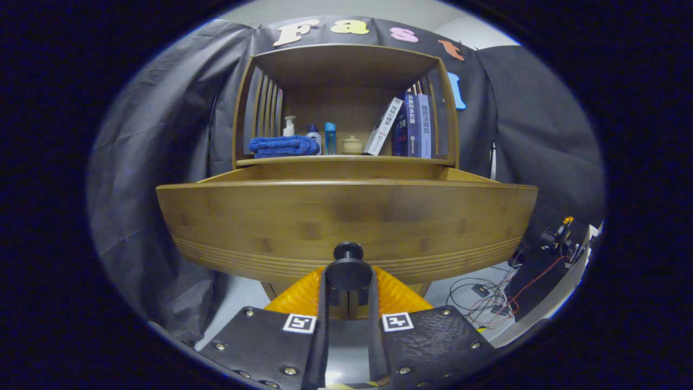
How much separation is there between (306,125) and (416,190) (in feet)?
2.189

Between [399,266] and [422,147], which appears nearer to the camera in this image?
[399,266]

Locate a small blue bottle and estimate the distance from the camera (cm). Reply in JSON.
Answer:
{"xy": [329, 138], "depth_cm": 59.6}

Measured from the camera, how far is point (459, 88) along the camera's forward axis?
663 millimetres

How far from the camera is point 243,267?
162mm

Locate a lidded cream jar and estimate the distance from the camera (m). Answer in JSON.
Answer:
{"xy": [351, 144], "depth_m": 0.580}

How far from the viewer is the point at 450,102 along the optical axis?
0.333m

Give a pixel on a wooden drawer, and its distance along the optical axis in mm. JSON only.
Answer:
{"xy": [346, 222], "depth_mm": 153}

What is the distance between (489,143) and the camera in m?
0.778

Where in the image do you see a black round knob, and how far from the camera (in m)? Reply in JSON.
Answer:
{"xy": [348, 270], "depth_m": 0.122}

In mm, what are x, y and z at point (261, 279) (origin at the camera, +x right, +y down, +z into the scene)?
(-99, 100, 164)

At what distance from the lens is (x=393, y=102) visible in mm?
494

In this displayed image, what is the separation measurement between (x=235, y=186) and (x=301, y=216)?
0.243 feet

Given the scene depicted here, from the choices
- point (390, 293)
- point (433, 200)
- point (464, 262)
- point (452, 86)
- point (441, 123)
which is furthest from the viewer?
point (452, 86)

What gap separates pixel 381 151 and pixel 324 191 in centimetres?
60.6

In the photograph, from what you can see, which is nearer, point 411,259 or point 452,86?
point 411,259

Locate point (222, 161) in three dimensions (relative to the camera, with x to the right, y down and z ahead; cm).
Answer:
(-58.4, -21.4, 64.2)

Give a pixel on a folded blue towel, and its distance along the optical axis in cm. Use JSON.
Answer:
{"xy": [283, 146], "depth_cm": 39.9}

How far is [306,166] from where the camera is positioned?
1.248 ft

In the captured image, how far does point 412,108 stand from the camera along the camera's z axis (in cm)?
47.8

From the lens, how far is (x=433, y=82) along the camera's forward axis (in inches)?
16.81

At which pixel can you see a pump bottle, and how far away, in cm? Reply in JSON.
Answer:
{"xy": [289, 126], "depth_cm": 58.5}

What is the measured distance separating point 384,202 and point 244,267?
0.558ft
